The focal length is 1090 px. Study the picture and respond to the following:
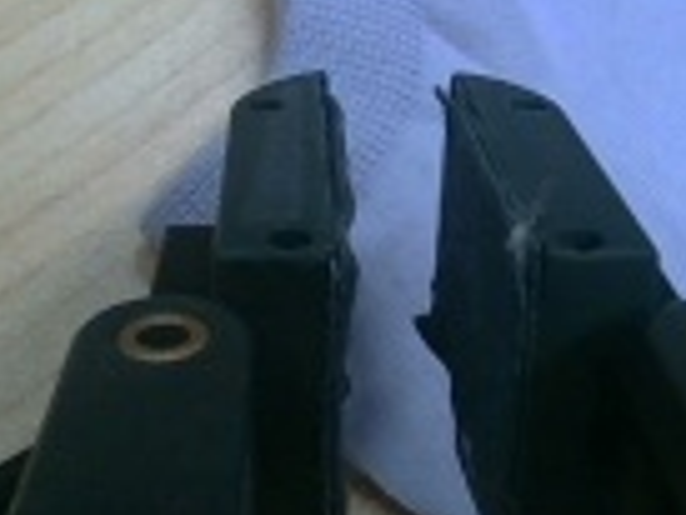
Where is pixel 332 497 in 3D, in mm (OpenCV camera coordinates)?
(-1, 17, 81)

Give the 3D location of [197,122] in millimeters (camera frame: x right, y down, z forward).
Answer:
(-18, -17, 135)

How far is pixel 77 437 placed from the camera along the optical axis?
6.3 centimetres

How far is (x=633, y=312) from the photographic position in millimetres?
77

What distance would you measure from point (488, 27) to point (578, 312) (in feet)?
0.226

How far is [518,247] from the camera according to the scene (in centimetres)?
7.9

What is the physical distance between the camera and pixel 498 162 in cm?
8.7

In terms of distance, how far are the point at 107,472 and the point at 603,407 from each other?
3.6 cm

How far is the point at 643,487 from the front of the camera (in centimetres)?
7.6

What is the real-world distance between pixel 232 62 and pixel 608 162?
5.0 cm

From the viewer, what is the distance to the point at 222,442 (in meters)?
0.063

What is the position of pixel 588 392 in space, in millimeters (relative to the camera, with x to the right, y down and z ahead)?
(17, 9, 79)

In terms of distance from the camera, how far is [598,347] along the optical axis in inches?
3.06

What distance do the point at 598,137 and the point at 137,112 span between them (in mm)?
58

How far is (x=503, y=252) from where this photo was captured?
0.081m

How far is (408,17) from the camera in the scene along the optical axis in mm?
126
